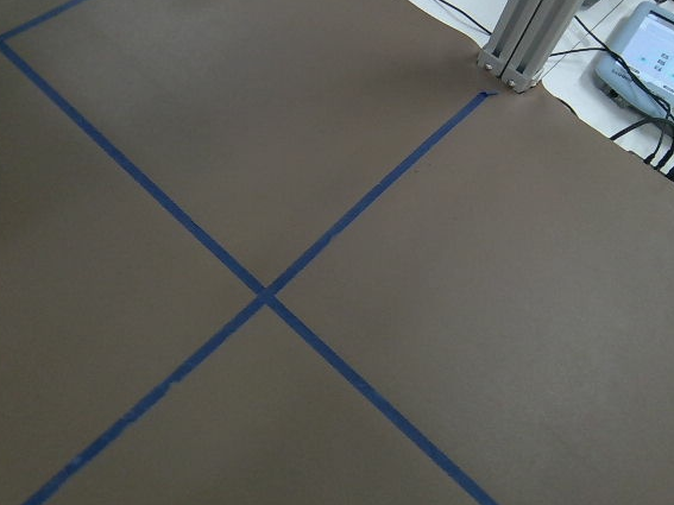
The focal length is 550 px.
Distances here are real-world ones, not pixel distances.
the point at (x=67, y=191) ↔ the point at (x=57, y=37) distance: 20.0 centimetres
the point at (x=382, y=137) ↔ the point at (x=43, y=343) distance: 36.4 centimetres
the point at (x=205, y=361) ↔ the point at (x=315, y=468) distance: 11.8 centimetres
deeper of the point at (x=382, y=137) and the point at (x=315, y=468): the point at (x=382, y=137)
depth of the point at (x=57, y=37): 57.2 centimetres
